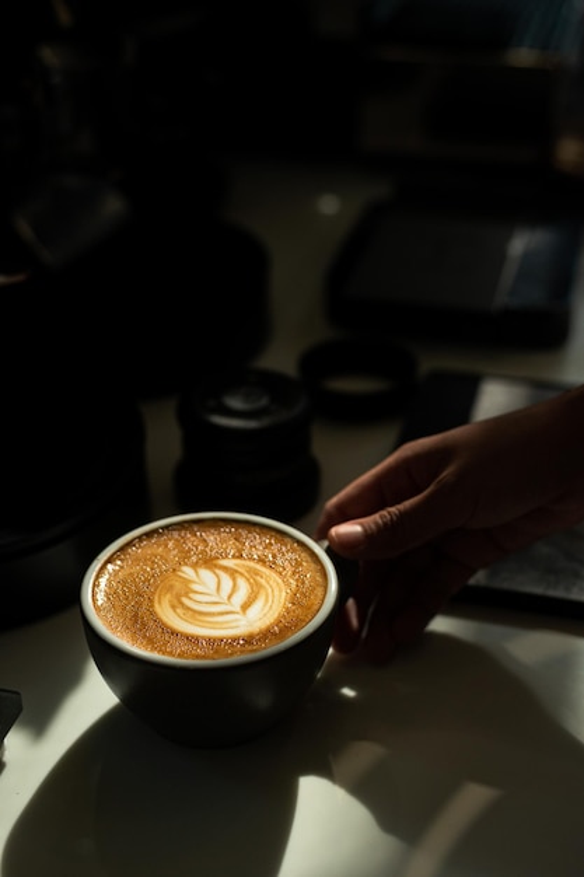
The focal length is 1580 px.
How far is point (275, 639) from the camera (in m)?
0.638
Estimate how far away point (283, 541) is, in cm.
69.2
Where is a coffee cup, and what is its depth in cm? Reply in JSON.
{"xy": [209, 624], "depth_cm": 64.9}
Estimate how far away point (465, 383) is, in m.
0.917
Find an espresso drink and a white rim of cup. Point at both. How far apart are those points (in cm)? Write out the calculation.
Espresso drink: at (210, 589), depth ≈ 66.9 cm
White rim of cup: at (226, 660), depth ≈ 61.6 cm
Gap in the image plane ≈ 2.4 cm
Depth gap = 66.9 - 61.6 = 5.3 cm
Distance = √(gap in the image plane² + depth gap²) = √(2.4² + 5.3²) = 5.8 cm
